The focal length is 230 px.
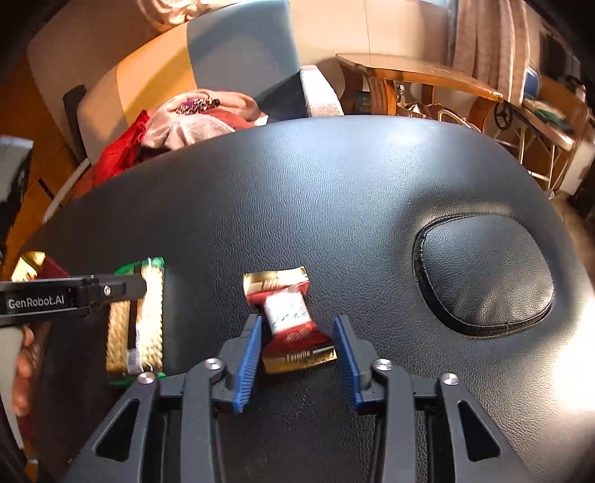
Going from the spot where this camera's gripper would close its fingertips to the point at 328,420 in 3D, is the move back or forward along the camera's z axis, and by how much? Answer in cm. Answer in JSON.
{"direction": "back", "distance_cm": 2.9}

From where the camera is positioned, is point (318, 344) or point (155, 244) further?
point (155, 244)

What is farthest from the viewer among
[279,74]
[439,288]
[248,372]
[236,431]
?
[279,74]

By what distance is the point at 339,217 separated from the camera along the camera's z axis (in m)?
0.176

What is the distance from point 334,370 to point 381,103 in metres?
0.704

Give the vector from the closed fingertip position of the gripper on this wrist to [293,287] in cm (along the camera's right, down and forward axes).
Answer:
(-0.3, -2.1, 0.1)

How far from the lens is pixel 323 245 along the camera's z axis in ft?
0.537

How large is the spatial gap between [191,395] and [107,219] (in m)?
0.335

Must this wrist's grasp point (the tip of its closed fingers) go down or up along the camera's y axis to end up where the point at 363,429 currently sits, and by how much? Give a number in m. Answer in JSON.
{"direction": "down", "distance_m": 0.054}

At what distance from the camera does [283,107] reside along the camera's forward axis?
26.63 inches

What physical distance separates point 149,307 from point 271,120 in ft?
2.563

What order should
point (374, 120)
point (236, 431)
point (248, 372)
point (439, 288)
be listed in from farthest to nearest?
point (374, 120) > point (439, 288) > point (236, 431) > point (248, 372)

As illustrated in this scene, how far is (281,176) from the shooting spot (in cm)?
21.6

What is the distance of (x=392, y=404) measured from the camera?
0.054 m

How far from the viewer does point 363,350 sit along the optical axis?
84 mm

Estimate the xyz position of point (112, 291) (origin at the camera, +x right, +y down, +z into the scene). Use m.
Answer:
(-0.118, 0.020, 0.111)

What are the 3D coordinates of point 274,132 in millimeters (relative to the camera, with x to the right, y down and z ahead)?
(-30, -173, 277)

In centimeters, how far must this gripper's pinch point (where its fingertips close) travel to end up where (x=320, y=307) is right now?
1.8

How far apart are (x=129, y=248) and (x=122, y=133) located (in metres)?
0.938

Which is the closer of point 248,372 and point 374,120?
point 248,372

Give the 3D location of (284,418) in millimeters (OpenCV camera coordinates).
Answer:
(-6, 87, 104)

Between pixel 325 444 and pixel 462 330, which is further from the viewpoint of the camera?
pixel 462 330

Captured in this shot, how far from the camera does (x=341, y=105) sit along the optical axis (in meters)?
0.918

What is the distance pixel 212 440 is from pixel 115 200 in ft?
1.271

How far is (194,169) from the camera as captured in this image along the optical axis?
0.261 meters

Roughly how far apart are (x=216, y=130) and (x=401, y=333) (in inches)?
18.43

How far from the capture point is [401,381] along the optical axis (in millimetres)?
64
